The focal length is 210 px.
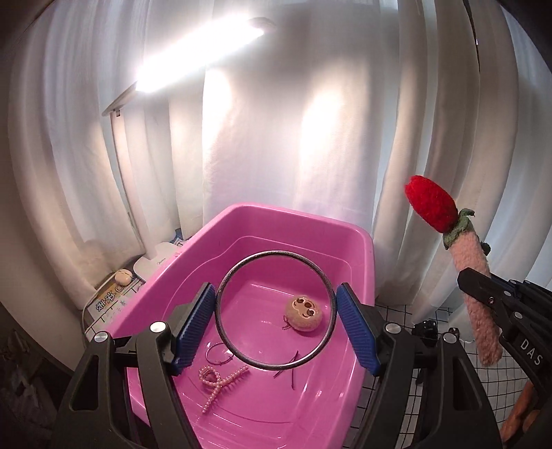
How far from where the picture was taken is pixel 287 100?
32.2 cm

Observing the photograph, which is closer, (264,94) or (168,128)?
(264,94)

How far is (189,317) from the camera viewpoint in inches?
3.18

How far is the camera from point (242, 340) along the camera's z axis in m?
0.352

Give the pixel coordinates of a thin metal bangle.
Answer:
(241, 266)

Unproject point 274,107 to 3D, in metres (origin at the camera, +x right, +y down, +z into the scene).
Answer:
(-0.004, -0.220, 0.334)

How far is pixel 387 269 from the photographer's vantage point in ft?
1.166

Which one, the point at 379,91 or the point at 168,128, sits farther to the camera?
the point at 168,128

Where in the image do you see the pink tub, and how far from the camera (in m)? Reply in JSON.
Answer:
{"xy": [304, 221], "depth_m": 0.357}

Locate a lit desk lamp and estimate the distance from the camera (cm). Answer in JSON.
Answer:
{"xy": [193, 58], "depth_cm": 20.7}

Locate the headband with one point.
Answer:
(468,254)

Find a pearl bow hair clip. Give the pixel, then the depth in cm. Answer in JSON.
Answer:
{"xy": [217, 379], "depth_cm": 26.4}

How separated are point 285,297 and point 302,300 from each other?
59 mm

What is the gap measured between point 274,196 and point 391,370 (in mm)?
410

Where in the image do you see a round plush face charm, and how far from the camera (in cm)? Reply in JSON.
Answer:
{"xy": [304, 312], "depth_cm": 36.0}

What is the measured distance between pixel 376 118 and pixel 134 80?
0.358m

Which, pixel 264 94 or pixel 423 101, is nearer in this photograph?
pixel 423 101

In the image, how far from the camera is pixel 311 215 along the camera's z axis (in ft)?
1.164

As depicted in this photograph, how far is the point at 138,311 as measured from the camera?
19.6 cm

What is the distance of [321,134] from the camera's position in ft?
0.944

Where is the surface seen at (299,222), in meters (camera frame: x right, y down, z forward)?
(0.040, -0.015, 0.362)

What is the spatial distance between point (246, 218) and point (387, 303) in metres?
0.360

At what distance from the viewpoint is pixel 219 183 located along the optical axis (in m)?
0.349
